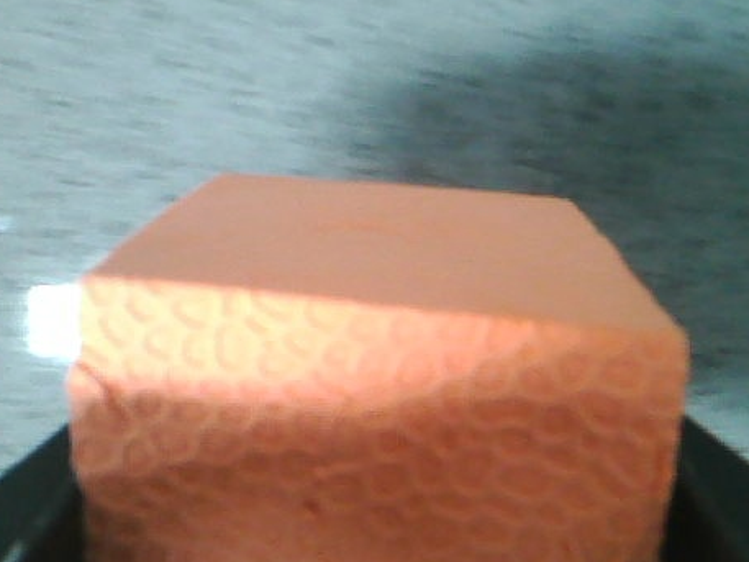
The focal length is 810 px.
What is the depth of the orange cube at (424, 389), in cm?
8.0
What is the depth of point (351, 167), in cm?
18.2
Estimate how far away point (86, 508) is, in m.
0.079
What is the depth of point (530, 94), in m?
0.174
